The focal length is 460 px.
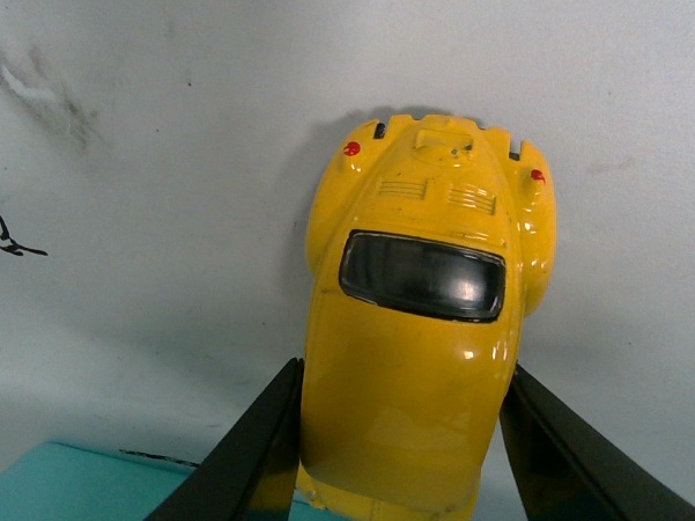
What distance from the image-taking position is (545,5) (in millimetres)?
82

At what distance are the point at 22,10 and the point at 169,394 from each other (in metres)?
0.110

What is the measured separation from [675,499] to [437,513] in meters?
0.043

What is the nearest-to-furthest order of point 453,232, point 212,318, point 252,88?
point 453,232
point 252,88
point 212,318

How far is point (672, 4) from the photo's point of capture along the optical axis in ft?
0.259

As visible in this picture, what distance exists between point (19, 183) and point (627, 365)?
16.1cm

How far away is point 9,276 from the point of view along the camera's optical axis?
0.452 ft

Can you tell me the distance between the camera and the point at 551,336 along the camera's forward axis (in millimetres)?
110

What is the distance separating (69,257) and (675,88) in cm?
15.0

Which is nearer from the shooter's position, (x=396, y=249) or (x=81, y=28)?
(x=396, y=249)

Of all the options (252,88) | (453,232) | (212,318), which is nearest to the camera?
(453,232)

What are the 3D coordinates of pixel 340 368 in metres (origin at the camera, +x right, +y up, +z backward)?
(-0.001, -0.018, -0.079)

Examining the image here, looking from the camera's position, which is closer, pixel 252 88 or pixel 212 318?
pixel 252 88

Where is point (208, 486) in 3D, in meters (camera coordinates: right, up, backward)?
(-0.019, -0.032, -0.064)

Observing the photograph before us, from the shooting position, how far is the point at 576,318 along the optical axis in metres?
0.107

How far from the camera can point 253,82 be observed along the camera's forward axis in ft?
0.325

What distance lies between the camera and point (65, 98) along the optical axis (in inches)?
4.27

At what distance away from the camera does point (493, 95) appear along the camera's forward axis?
0.296 ft

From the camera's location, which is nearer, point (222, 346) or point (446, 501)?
point (446, 501)

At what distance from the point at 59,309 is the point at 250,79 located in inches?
3.77

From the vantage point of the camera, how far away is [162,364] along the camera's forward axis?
143mm

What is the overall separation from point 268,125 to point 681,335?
0.105 meters

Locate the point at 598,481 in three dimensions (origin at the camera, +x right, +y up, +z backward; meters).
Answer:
(0.036, -0.032, -0.065)
